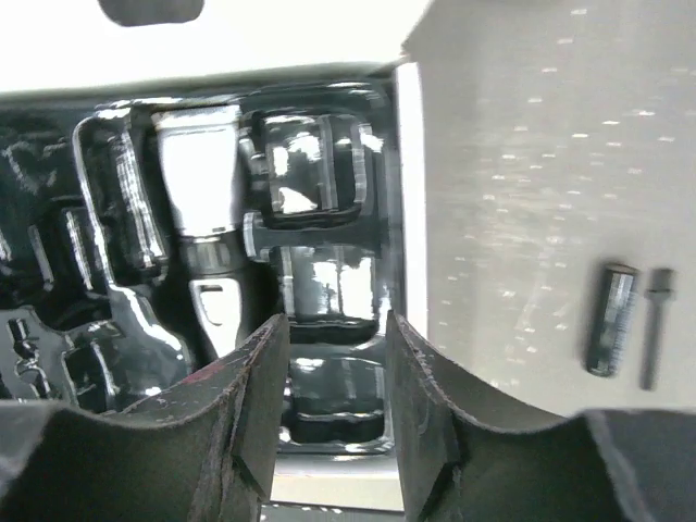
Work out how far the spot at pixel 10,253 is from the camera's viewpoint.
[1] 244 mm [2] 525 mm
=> [1]
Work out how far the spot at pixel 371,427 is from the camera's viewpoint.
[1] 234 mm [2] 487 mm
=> [1]
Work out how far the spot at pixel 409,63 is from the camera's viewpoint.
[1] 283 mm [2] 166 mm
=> [2]
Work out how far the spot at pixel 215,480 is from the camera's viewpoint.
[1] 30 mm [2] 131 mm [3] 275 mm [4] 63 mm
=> [4]
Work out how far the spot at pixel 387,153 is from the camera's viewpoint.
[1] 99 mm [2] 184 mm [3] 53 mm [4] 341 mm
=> [2]
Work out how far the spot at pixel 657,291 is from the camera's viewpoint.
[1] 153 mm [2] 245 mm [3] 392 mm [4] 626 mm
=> [2]
